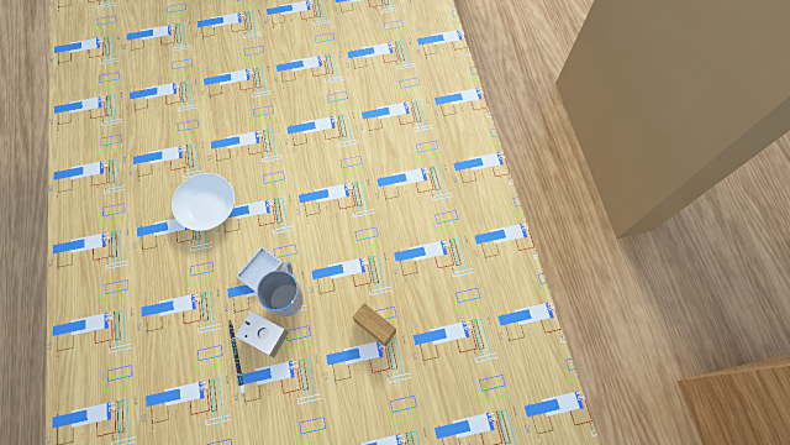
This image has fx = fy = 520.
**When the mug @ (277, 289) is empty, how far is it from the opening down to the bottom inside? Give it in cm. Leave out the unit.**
9

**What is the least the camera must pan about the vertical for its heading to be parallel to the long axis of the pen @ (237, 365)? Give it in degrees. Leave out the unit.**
15

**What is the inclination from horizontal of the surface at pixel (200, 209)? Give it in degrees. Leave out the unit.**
0

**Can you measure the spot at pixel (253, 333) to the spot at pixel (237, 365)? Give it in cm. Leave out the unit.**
8

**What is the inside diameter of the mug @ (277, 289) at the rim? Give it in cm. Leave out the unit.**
7

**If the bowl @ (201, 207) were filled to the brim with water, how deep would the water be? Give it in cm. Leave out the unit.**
3

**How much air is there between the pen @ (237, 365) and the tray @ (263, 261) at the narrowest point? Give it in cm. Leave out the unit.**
7

